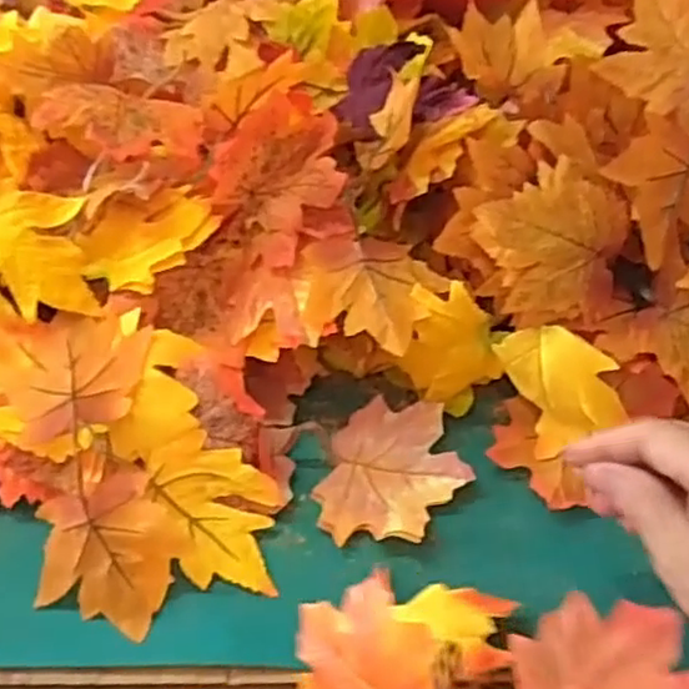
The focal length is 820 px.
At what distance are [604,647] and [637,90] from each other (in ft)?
1.024

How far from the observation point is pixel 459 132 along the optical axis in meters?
0.475

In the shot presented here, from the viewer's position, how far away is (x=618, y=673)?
30.7 centimetres

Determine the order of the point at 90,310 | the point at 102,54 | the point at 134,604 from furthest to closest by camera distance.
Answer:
the point at 102,54 → the point at 90,310 → the point at 134,604

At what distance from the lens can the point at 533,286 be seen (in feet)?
1.395

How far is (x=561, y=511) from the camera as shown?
43.2 centimetres

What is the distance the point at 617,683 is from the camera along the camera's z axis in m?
0.305

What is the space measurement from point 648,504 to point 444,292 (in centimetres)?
16.4

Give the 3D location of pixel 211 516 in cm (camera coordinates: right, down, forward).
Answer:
(-7.1, 9.1, 43.5)

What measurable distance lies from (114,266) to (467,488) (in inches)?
9.28

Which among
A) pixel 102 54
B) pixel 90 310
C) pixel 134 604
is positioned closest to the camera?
pixel 134 604

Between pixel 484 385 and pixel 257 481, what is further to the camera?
pixel 484 385

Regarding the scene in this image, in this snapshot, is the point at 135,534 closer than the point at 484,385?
Yes

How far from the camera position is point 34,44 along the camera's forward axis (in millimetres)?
507

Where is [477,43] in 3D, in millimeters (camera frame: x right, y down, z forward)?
(80, -181, 492)

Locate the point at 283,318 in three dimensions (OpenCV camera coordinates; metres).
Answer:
(-0.033, -0.014, 0.451)

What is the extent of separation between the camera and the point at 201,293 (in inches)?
19.16

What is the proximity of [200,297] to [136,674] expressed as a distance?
8.22 inches

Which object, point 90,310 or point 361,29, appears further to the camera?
point 361,29

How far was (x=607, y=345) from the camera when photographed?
43.3cm

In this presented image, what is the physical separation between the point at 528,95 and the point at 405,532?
25.6 cm

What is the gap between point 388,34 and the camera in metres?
0.563

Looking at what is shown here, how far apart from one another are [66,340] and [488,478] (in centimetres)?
24.7
